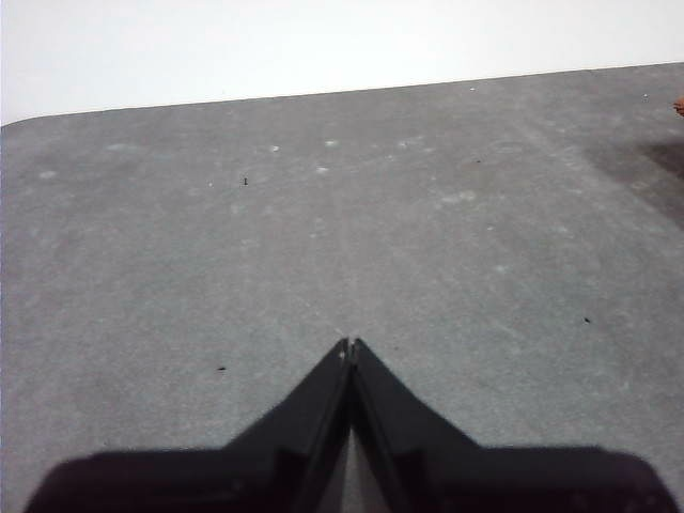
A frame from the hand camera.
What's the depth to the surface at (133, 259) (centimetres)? 36.9 centimetres
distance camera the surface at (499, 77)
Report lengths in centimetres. 71.6 centimetres
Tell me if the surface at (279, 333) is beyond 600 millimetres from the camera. no
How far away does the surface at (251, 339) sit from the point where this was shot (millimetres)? 292 millimetres
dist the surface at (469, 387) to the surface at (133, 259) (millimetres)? 262 millimetres
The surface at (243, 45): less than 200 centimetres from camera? yes
